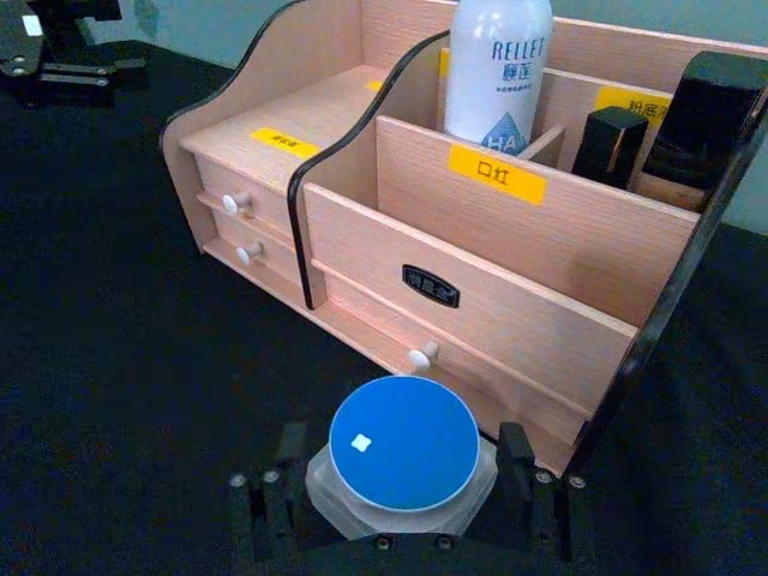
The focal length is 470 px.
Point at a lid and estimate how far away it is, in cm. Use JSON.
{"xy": [403, 444], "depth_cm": 16.5}
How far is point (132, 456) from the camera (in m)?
0.225
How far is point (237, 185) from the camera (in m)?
0.274
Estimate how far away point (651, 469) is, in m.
0.211
